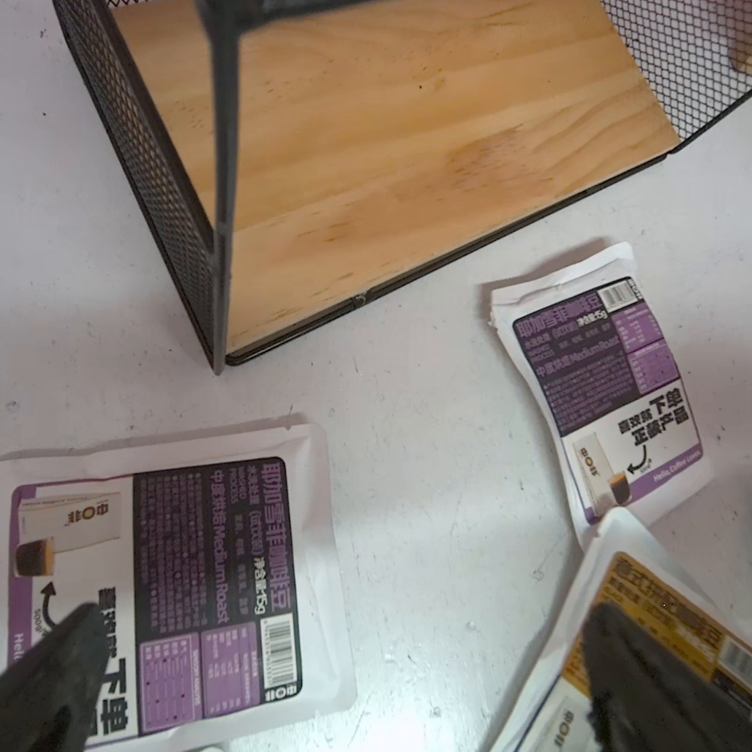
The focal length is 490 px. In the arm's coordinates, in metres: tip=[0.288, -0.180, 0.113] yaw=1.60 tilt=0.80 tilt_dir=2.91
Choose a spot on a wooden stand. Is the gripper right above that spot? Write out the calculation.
Wooden stand: pixel (434, 110)
Spot straight below the gripper: (275, 577)
Error right in the image ~ 0.070 m
Error up in the image ~ 0.201 m
Image right, in the arm's axes = (cos(yaw), sin(yaw)) = (cos(1.60), sin(1.60)) = (-0.029, 1.000)
Image up, in the arm's axes = (-sin(yaw), cos(yaw)) = (-1.000, -0.029)
Move = error right * image right + error up * image up = 0.070 * (-0.029, 1.000) + 0.201 * (-1.000, -0.029) = (-0.203, 0.064) m
Goal = tip + move = (0.288, -0.180) + (-0.203, 0.064) = (0.085, -0.116) m
Length of the move = sqrt((-0.203)**2 + 0.064**2) = 0.213 m
Lined up (within 0.02 m)? 0.213 >= 0.02, so no
